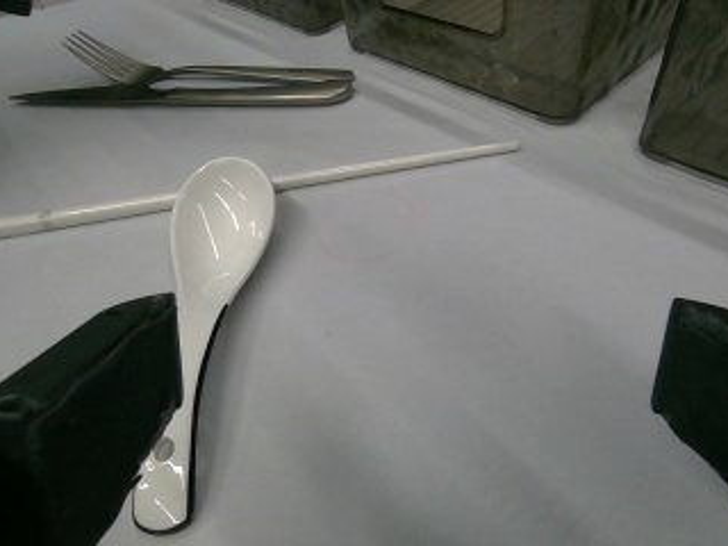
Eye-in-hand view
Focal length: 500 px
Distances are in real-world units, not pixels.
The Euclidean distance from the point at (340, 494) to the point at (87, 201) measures 19 cm.
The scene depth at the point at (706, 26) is 15 cm.
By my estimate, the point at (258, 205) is 19 cm from the camera.
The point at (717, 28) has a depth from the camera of 15 cm.
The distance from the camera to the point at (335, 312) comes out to 17 cm.
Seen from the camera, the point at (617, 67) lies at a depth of 22 cm.
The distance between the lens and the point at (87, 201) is 24 cm.
